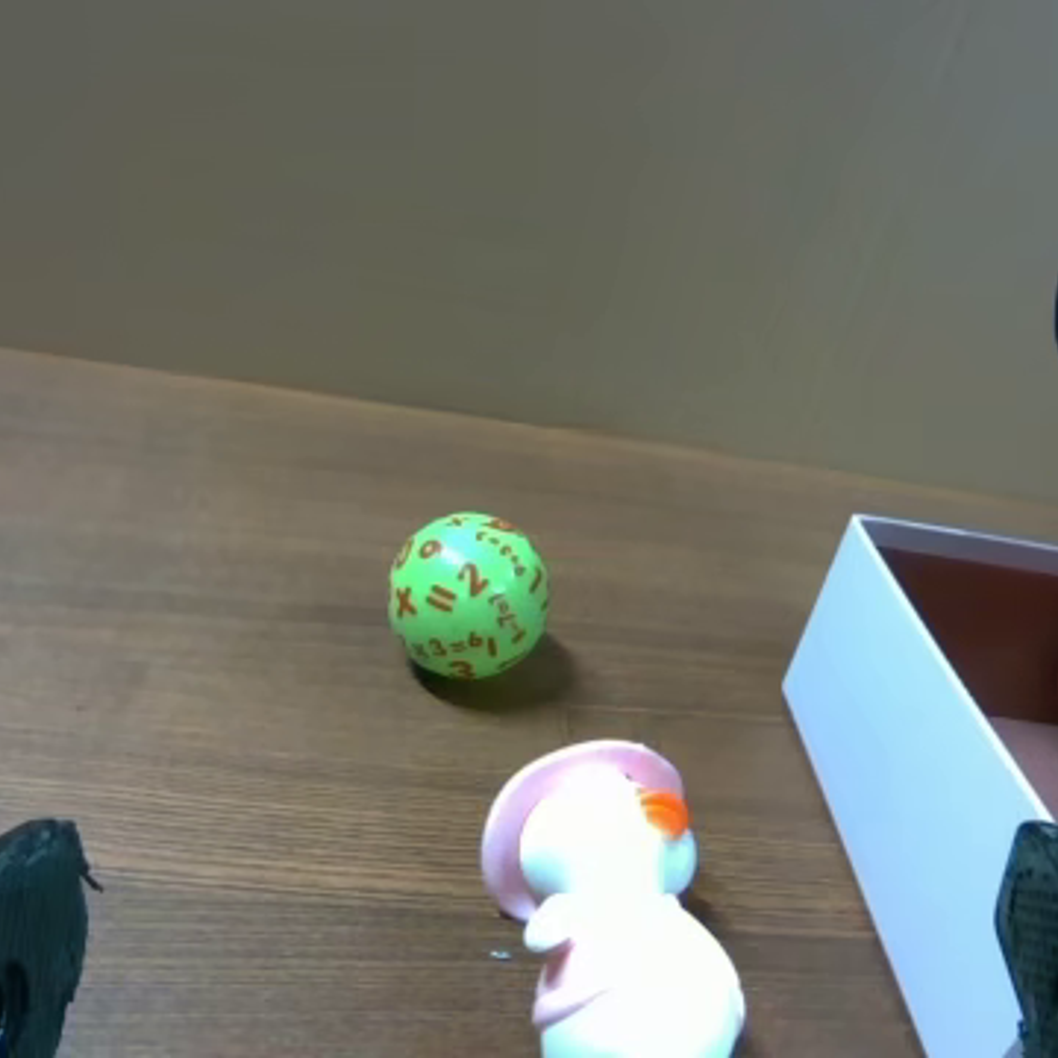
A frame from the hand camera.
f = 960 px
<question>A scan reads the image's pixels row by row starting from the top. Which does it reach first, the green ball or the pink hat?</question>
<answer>The green ball</answer>
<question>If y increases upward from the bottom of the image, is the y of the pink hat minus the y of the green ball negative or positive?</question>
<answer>Negative</answer>
